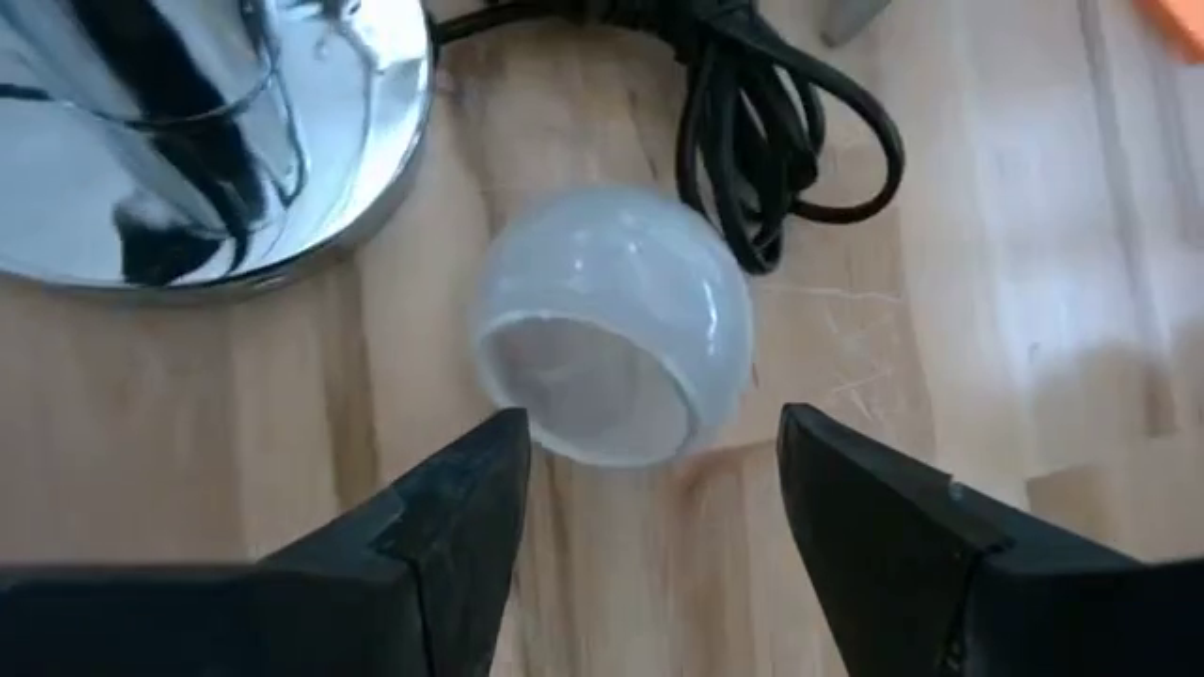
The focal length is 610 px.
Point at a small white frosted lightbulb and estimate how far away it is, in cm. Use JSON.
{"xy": [612, 348], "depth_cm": 11.2}
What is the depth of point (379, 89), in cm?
12.0
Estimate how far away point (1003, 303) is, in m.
0.196
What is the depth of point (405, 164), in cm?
12.2
